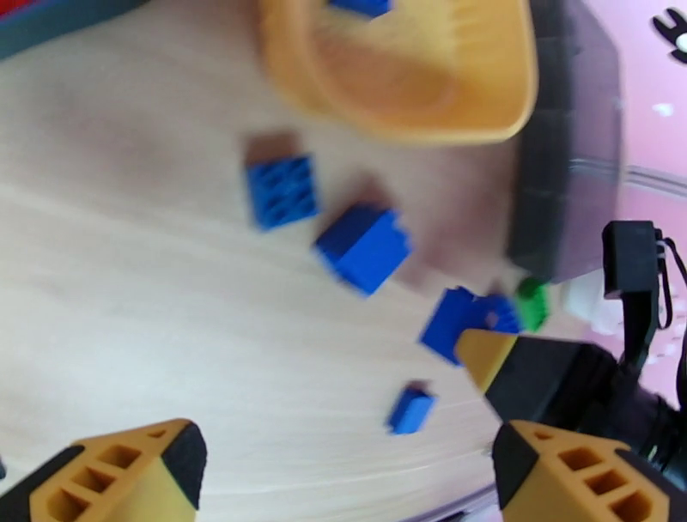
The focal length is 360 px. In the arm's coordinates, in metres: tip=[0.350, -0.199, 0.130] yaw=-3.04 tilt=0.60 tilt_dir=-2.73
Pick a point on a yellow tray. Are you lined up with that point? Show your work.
Yellow tray: at (434, 71)
Spot straight below the gripper: (226, 300)
Offset right in the picture ≈ 0.140 m
Offset up in the picture ≈ 0.137 m
Picture right, in the arm's axes = (cos(yaw), sin(yaw)) = (cos(-3.04), sin(-3.04)) = (-0.995, -0.101)
Picture up, in the arm's axes = (-sin(yaw), cos(yaw)) = (0.101, -0.995)
Move = offset right * picture right + offset up * picture up = 0.140 * (-0.995, -0.101) + 0.137 * (0.101, -0.995) = (-0.125, -0.150) m
Target = tip + move = (0.350, -0.199) + (-0.125, -0.150) = (0.225, -0.349) m
Length of the move = sqrt((-0.125)^2 + (-0.150)^2) = 0.195 m
Lined up (within 0.02 m)? 0.195 >= 0.02, so no
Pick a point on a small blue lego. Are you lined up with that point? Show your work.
Small blue lego: at (363, 247)
Spot straight below the gripper: (226, 300)
Offset right in the picture ≈ 0.065 m
Offset up in the picture ≈ 0.027 m
Picture right, in the arm's axes = (cos(yaw), sin(yaw)) = (cos(-3.04), sin(-3.04)) = (-0.995, -0.101)
Picture up, in the arm's axes = (-sin(yaw), cos(yaw)) = (0.101, -0.995)
Move = offset right * picture right + offset up * picture up = 0.065 * (-0.995, -0.101) + 0.027 * (0.101, -0.995) = (-0.062, -0.033) m
Target = tip + move = (0.350, -0.199) + (-0.062, -0.033) = (0.288, -0.232) m
Length of the move = sqrt((-0.062)^2 + (-0.033)^2) = 0.070 m
Lined up (within 0.02 m)? 0.070 >= 0.02, so no
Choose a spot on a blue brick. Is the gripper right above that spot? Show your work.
Blue brick: at (280, 185)
Spot straight below the gripper: (226, 300)
Offset right in the picture ≈ 0.024 m
Offset up in the picture ≈ 0.060 m
Picture right, in the arm's axes = (cos(yaw), sin(yaw)) = (cos(-3.04), sin(-3.04)) = (-0.995, -0.101)
Picture up, in the arm's axes = (-sin(yaw), cos(yaw)) = (0.101, -0.995)
Move = offset right * picture right + offset up * picture up = 0.024 * (-0.995, -0.101) + 0.060 * (0.101, -0.995) = (-0.018, -0.062) m
Target = tip + move = (0.350, -0.199) + (-0.018, -0.062) = (0.332, -0.261) m
Length of the move = sqrt((-0.018)^2 + (-0.062)^2) = 0.065 m
Lined up (within 0.02 m)? 0.065 >= 0.02, so no
